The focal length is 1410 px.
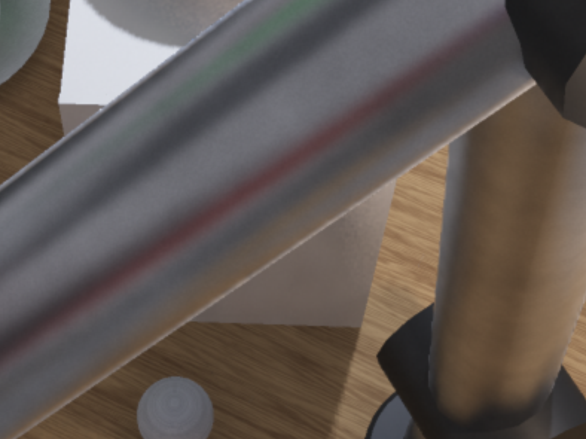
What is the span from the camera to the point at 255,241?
0.444 meters

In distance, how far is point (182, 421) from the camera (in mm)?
1020

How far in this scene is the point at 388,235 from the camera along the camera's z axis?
115.5 centimetres

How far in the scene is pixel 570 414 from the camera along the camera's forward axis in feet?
2.828

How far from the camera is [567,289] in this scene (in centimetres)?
64.7

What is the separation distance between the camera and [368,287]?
1050 mm

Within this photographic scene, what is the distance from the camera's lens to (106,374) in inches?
19.12

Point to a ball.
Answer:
(174, 415)

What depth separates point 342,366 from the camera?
3.616ft
